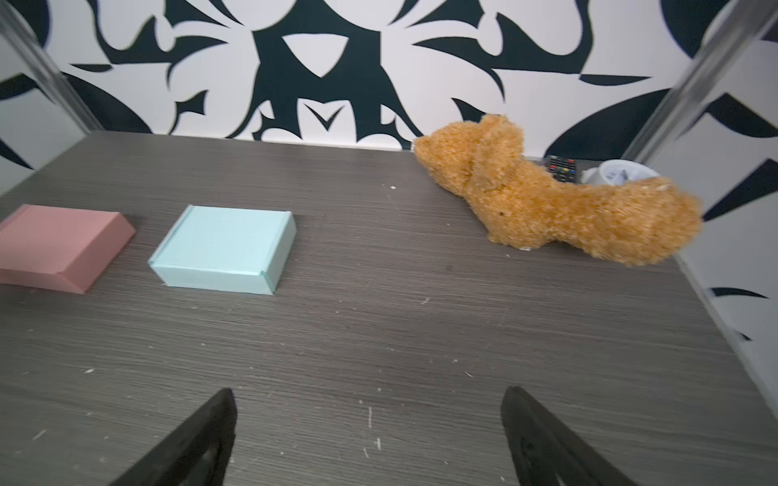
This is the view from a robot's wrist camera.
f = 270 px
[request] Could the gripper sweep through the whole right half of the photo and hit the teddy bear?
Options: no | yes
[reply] yes
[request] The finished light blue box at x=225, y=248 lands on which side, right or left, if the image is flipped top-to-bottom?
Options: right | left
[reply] left
